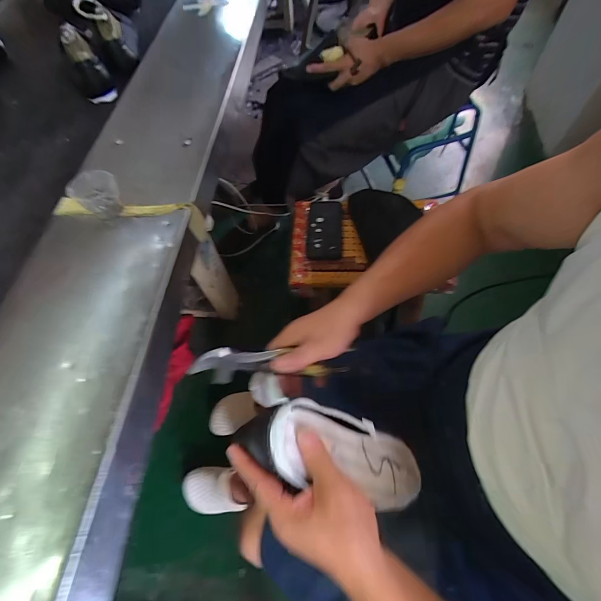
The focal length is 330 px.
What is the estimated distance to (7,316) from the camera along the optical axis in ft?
1.504

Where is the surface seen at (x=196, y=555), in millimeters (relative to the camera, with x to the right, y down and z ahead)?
(-290, 708, 913)

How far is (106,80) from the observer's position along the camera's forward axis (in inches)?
27.98

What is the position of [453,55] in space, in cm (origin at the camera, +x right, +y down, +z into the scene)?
(37.2, -59.8, 80.0)

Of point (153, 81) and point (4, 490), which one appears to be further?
point (153, 81)

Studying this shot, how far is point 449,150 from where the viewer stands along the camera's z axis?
56.55 inches

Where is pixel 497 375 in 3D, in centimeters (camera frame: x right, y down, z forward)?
(21.1, 8.0, 35.0)

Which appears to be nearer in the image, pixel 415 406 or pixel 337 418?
pixel 337 418

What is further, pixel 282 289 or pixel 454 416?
pixel 282 289

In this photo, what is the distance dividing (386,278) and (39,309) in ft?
1.517

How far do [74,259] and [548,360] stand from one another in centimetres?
59.0

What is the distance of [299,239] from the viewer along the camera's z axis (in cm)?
78.1

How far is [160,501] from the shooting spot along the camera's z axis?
3.139ft

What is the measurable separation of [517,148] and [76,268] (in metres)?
1.842

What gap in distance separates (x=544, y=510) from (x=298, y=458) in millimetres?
209

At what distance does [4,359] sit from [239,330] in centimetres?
87.6

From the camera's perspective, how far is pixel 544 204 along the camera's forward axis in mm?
360

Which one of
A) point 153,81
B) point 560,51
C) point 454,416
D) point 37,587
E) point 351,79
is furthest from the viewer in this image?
point 560,51

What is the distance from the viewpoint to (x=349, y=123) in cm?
86.8

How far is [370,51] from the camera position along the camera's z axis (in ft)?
2.634

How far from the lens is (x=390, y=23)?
0.814 metres

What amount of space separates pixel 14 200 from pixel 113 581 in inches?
24.43

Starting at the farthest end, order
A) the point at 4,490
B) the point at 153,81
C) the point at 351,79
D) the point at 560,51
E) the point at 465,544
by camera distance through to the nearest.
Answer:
the point at 560,51 > the point at 351,79 > the point at 153,81 > the point at 465,544 > the point at 4,490
